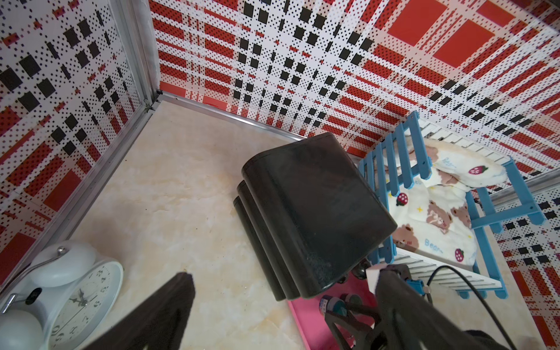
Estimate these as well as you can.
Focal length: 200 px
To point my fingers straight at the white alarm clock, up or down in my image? down
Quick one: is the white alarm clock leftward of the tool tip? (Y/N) Y
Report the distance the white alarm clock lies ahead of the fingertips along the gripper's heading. about 0.067 m
